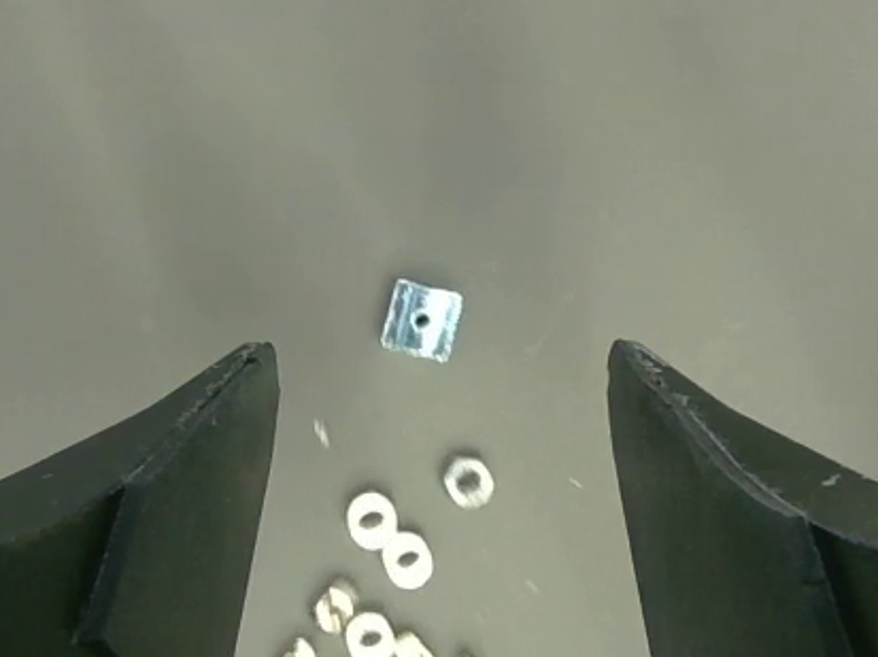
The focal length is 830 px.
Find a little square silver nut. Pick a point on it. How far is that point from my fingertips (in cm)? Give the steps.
Where the fingertips would meet: pixel (439, 363), depth ≈ 14.9 cm
Little square silver nut: pixel (426, 313), depth ≈ 23.8 cm
Forward = object depth − fingertip depth = 23.8 − 14.9 = 8.9 cm
Right of the fingertips ≈ -0.3 cm
Down from the fingertips ≈ -0.3 cm
Straight-line distance = √(forward² + right² + down²) = √(8.9² + (-0.3)² + (-0.3)²) = 8.9 cm
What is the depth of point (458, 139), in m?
0.242
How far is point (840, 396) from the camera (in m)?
0.263
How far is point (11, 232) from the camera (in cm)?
22.8
